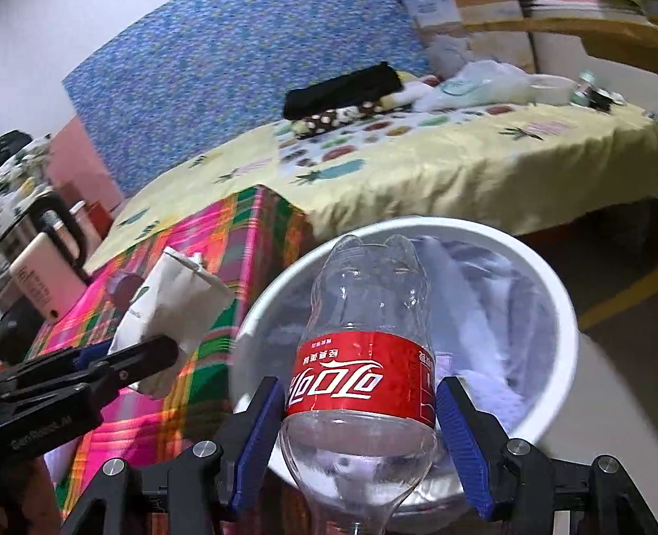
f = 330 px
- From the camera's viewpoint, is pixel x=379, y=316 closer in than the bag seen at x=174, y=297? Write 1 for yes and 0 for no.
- 1
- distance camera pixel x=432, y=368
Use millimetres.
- Looks like 111 millimetres.
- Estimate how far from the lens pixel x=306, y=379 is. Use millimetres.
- Somewhere near 104 millimetres.
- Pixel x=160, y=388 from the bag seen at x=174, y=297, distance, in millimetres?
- I'd say 53 millimetres.
